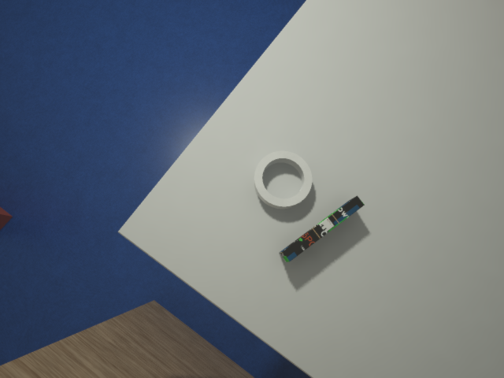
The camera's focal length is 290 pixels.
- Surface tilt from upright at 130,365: 0°
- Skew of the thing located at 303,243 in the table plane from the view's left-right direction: 36°
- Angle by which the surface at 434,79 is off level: 0°
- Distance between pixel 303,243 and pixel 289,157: 15.8 cm
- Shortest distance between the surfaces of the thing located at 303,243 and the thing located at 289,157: 4.9 cm
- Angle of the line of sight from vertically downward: 14°
